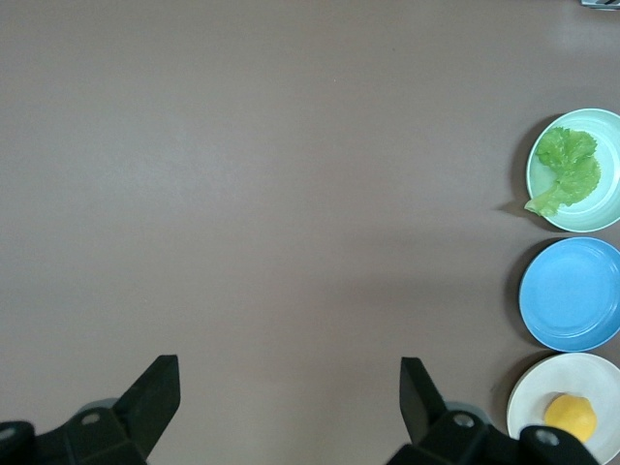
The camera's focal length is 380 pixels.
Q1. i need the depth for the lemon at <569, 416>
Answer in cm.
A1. In this image, the depth of the lemon at <569, 416> is roughly 62.8 cm.

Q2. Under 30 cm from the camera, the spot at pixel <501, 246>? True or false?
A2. False.

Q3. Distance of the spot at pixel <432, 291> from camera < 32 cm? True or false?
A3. False.

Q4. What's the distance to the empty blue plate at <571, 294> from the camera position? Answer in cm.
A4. The camera's distance to the empty blue plate at <571, 294> comes out to 64.2 cm.

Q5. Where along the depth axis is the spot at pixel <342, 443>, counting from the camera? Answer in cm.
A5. Seen from the camera, the spot at pixel <342, 443> lies at a depth of 65.6 cm.

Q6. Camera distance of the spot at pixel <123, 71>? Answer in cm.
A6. The spot at pixel <123, 71> appears at a camera distance of 58.1 cm.

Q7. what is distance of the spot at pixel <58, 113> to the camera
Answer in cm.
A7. From where the picture was taken, the spot at pixel <58, 113> is about 58.3 cm away.

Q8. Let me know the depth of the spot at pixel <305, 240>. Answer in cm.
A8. Seen from the camera, the spot at pixel <305, 240> lies at a depth of 61.8 cm.

